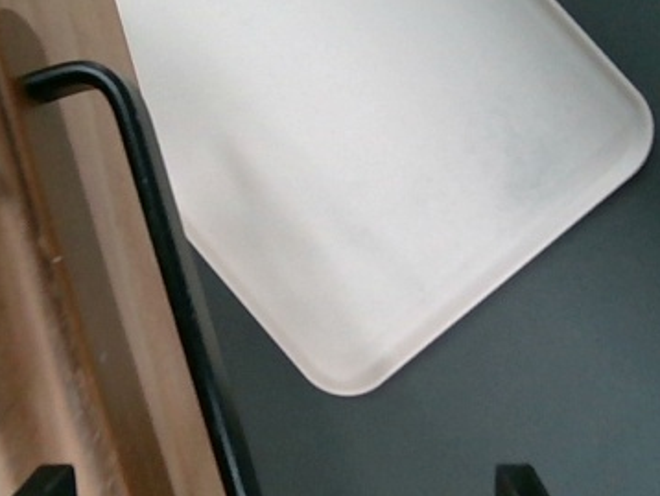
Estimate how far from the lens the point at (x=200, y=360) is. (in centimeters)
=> about 18.9 centimetres
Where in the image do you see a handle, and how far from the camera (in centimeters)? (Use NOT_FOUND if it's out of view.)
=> (x=194, y=334), 19.0 centimetres
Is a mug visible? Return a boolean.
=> false
